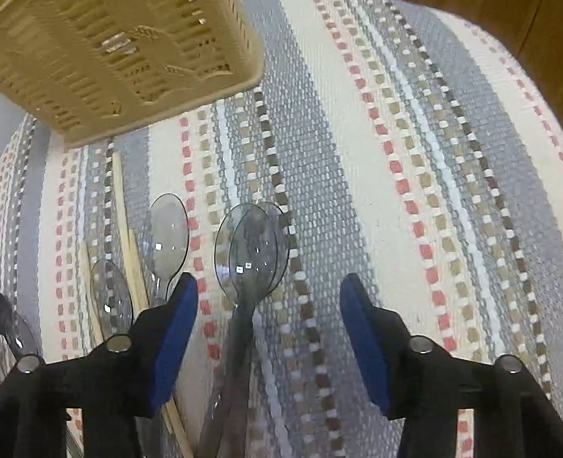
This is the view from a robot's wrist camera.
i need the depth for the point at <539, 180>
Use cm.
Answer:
15.2 cm.
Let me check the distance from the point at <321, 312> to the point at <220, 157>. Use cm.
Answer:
11.3 cm.
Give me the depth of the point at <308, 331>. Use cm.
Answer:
16.3 cm.
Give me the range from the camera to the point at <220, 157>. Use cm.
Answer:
20.0 cm.
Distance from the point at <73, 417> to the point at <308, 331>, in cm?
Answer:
19.0 cm.
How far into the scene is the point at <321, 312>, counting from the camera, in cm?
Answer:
16.4 cm.
